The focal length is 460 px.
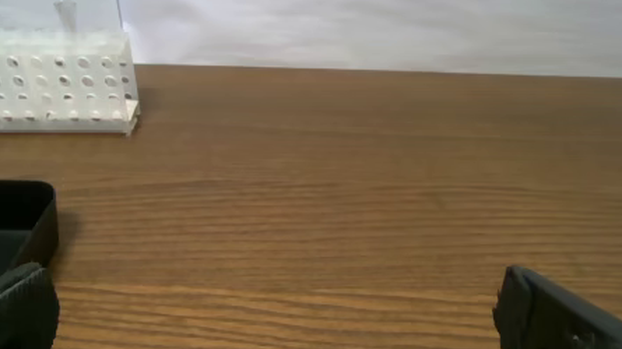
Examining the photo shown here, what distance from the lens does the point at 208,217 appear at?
36.2 centimetres

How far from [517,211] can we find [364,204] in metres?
0.130

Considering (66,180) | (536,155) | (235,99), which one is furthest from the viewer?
(235,99)

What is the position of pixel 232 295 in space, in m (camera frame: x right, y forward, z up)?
(-0.052, 0.303, -0.080)

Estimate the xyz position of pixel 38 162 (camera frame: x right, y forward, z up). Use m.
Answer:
(-0.254, 0.405, 0.011)

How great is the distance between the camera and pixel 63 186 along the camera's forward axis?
37.9cm

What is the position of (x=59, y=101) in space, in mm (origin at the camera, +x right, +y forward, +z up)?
(-248, 428, 72)

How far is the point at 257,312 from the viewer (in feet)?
0.963

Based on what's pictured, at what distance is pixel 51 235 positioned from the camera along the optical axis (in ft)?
0.971

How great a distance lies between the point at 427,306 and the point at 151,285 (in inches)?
7.21

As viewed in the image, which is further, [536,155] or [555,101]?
[555,101]

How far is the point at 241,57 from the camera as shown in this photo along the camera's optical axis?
606 mm

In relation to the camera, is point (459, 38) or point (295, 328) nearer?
point (295, 328)

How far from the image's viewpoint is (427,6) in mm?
580

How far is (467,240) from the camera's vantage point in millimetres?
363

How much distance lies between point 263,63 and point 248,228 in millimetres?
321

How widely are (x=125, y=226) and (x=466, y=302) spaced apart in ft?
0.828

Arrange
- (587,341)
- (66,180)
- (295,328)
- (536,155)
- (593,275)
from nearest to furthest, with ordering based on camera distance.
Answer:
(587,341)
(295,328)
(593,275)
(66,180)
(536,155)

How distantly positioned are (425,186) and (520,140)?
5.87 inches

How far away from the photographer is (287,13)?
22.65 inches

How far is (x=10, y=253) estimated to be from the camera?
1.017 feet

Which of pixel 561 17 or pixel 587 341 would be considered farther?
pixel 561 17

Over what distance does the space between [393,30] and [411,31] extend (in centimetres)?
2.4
